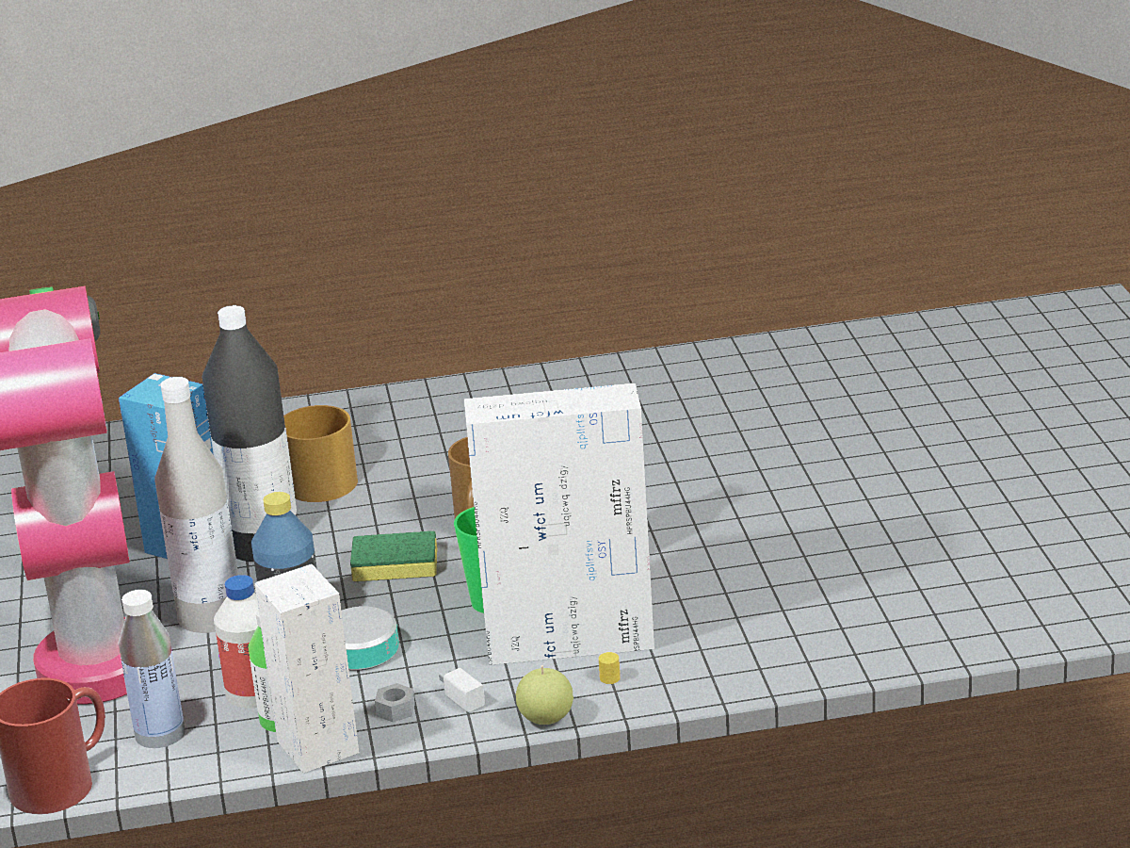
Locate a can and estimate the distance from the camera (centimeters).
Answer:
[369,637], 268.2 centimeters

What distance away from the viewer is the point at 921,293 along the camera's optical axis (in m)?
4.994

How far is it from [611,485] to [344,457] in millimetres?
540

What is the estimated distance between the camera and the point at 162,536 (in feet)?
9.561

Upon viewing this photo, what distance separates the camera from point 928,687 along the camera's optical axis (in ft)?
8.539

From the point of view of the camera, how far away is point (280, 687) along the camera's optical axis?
2.510 m

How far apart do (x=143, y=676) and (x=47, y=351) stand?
35.3 cm

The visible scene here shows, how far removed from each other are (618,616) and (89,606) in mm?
574

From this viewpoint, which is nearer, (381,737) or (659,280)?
(381,737)

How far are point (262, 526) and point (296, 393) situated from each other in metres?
2.096

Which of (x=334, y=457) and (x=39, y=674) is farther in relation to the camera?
(x=334, y=457)

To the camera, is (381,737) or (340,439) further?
(340,439)

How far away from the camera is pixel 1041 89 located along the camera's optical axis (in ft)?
19.606

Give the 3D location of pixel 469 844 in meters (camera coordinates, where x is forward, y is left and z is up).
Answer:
(3.480, 0.137, -0.601)

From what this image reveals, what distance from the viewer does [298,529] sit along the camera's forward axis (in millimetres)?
2696

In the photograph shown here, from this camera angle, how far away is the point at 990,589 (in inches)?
108.38

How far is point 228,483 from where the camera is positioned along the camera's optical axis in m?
2.868

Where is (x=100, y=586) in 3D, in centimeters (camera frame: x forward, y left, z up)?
(263.4, 50.3, -17.6)
